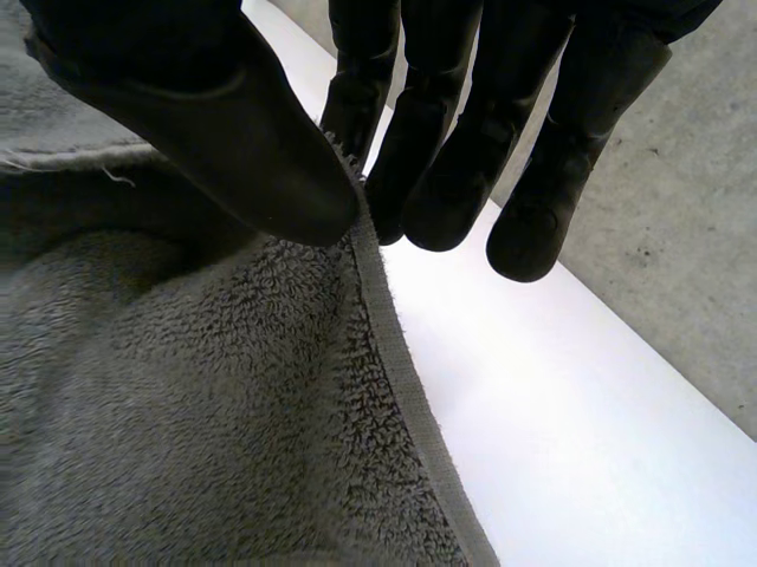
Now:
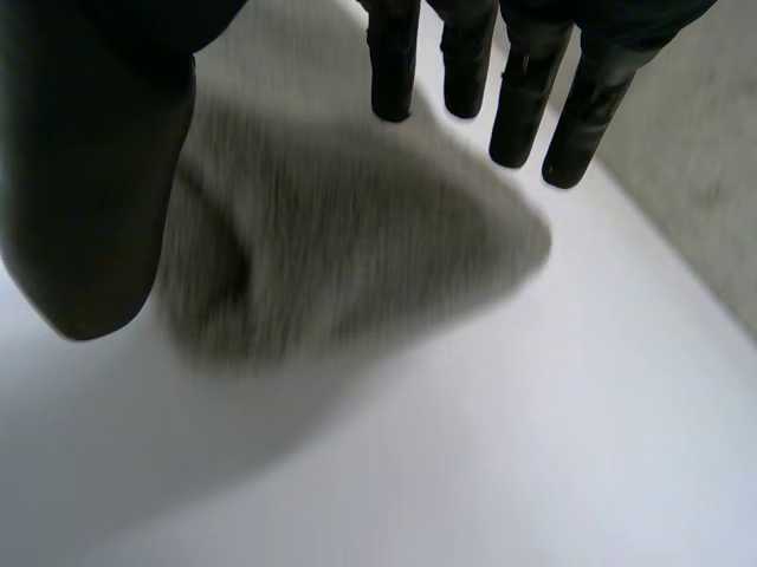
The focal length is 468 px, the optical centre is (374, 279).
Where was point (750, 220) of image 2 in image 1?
[684, 278]
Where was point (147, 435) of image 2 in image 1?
out of view
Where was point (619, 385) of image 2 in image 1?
[564, 494]
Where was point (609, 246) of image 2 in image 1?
[544, 327]
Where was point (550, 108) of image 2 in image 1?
hidden
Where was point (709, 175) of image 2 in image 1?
[636, 237]
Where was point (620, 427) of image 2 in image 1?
[569, 546]
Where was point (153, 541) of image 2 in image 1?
out of view
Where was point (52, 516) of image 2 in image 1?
out of view
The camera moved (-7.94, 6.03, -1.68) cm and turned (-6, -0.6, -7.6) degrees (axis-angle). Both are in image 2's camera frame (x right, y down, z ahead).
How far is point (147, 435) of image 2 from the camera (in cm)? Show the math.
Same point in image 1: out of view, so can't triangulate
Estimated depth ≈ 24.9 cm
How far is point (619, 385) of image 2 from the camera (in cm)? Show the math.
Same point in image 1: (564, 494)
Lens distortion: small
Corrected for the turn = (564, 494) rotated by (6, 0.6, 7.6) degrees = (536, 460)
Shift in x = 536 - 619 = -83 px
Pixels from centre = 536 - 374 = 162 px
Depth = (focal length · move right - pixels from centre · move ahead) / shift = (468 · (-7.94) - 162 · (-1.68)) / (-83) = (-3715.92 - (-272.16)) / (-83) = -3443.76 / (-83) = 41.5 cm
